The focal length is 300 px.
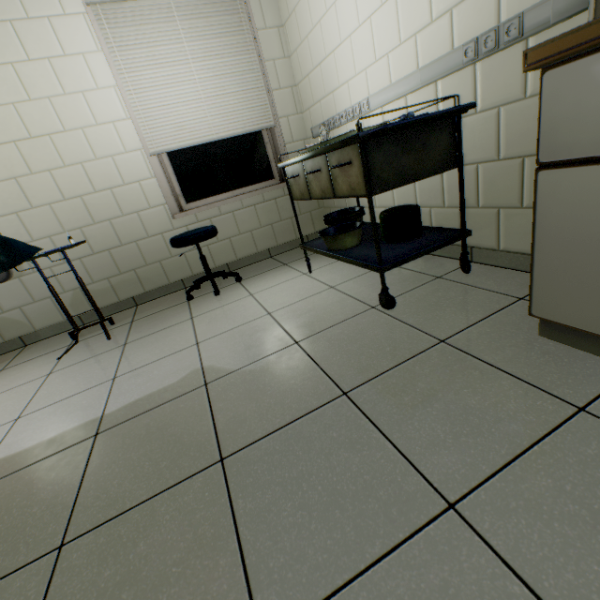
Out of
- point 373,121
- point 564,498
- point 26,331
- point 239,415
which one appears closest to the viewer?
point 564,498

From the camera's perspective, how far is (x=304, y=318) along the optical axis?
185 centimetres

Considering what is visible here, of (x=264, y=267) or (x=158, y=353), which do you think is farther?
(x=264, y=267)

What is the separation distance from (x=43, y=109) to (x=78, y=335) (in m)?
1.86

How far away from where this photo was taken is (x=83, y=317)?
2.93 metres

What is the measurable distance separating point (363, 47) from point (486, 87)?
1.06m

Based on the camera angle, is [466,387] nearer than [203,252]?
Yes

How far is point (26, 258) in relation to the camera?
98cm

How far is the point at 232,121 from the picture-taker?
2.94 meters

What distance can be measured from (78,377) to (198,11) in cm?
313

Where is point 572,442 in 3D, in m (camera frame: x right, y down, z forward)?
(0.72, 0.38, 0.79)

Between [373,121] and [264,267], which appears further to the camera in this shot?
[264,267]

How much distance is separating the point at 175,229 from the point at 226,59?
64.6 inches

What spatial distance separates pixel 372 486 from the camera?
2.70 feet

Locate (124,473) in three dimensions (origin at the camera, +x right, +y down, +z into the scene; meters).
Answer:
(-0.64, 0.63, 1.09)

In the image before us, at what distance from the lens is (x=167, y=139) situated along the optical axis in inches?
109

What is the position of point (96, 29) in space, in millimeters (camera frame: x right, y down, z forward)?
(-1637, -2171, 2408)

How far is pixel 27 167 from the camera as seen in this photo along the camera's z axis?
2490mm

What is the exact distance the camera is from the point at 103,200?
9.02 ft

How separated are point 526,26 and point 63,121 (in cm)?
319

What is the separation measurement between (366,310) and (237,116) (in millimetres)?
2435

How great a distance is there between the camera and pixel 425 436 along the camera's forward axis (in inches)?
36.1

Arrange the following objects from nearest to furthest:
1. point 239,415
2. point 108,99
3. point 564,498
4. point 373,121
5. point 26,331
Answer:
point 564,498, point 239,415, point 373,121, point 108,99, point 26,331
